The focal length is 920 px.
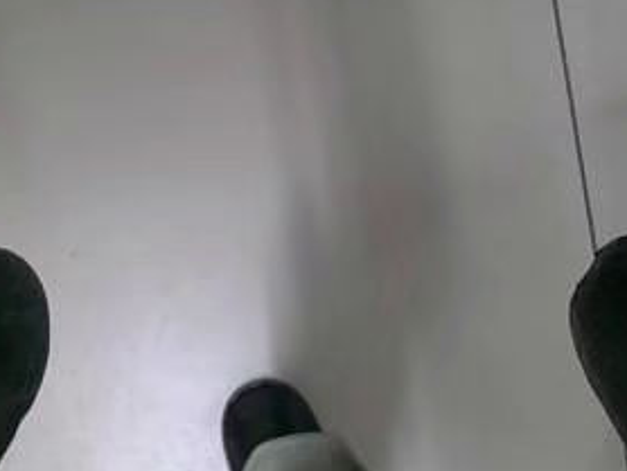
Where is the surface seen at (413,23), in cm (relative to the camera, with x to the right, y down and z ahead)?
(7.1, -15.3, 66.9)

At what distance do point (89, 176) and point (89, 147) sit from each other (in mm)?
21

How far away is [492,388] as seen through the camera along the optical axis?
66.4 cm

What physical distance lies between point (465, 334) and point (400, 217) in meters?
0.096

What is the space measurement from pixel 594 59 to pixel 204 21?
0.932 ft

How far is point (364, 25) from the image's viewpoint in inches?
26.17

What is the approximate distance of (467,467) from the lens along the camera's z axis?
0.661 meters

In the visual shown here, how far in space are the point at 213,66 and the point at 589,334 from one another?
575 mm

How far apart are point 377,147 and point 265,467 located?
0.353 metres

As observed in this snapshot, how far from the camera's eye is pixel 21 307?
92 mm

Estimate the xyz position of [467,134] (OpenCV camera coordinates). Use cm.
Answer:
(10.9, -7.3, 66.9)

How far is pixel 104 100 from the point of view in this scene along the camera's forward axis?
0.644 meters

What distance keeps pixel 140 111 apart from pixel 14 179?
10.2cm

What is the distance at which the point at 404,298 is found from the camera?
658 millimetres

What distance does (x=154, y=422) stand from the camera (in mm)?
643

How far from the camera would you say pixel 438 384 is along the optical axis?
66.1 cm

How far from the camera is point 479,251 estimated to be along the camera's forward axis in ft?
2.182

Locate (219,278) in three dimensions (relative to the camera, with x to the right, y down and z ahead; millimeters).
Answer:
(-67, 30, 646)
